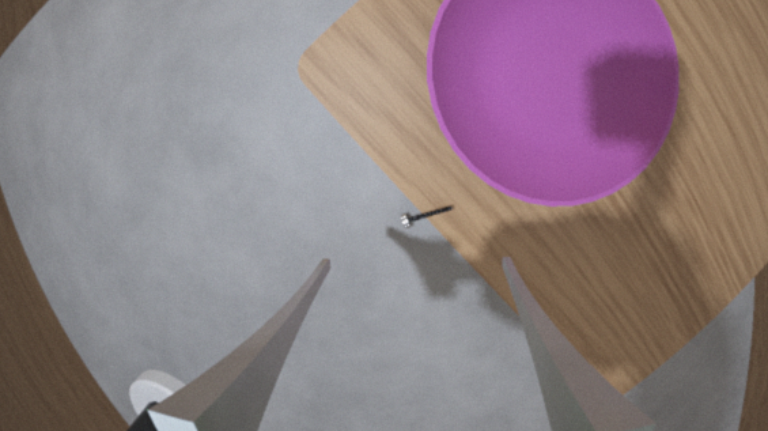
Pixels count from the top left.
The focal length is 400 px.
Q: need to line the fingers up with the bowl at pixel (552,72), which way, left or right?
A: right
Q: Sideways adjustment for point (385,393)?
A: left 3.0 cm
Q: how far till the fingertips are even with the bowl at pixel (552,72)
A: 8.0 cm
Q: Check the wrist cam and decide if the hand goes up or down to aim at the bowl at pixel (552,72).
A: up
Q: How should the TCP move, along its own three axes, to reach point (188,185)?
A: left 17.1 cm, then up 1.7 cm, then forward 8.0 cm
